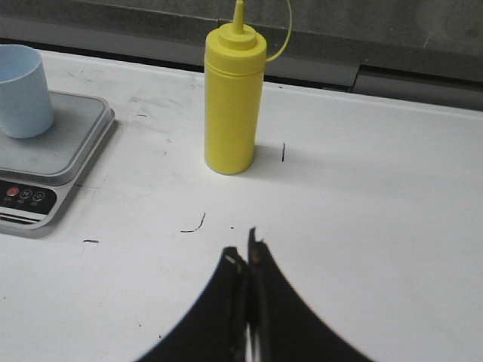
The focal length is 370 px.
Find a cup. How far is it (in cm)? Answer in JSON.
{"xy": [22, 90], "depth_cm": 38.9}
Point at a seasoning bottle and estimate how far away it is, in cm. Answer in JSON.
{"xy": [232, 102], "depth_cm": 37.9}
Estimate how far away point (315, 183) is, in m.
0.464
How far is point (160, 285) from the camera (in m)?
0.359
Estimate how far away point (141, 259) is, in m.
0.376
